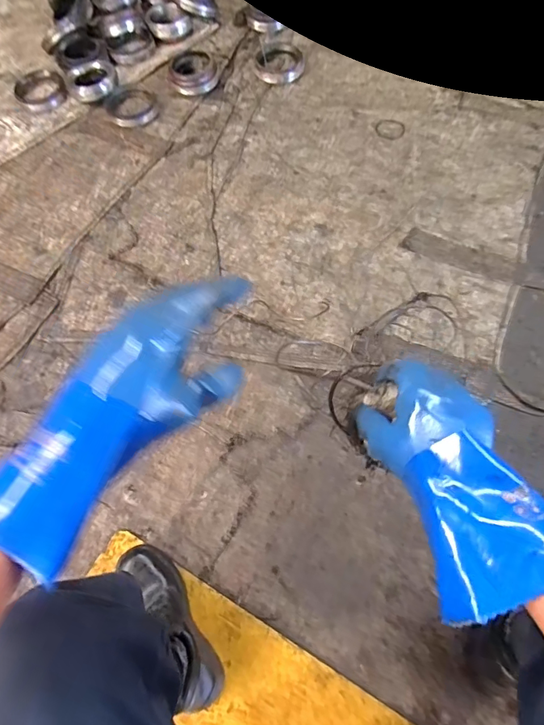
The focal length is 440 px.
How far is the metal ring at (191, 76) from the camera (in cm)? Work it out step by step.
Endpoints: (168, 73), (219, 73)
Actual size: about 15.6 cm
Size in pixels = 219 - 168 = 51 px
Depth = focal length * actual size / size in pixels = 440 * 15.6 / 51 = 134.6 cm
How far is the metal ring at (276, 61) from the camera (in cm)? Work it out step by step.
Endpoints: (254, 63), (304, 63)
Actual size: about 15.7 cm
Size in pixels = 304 - 254 = 50 px
Depth = focal length * actual size / size in pixels = 440 * 15.7 / 50 = 138.2 cm
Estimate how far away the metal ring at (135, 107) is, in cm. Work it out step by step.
Endpoints: (104, 107), (158, 107)
Actual size: about 15.9 cm
Size in pixels = 158 - 104 = 54 px
Depth = focal length * actual size / size in pixels = 440 * 15.9 / 54 = 129.6 cm
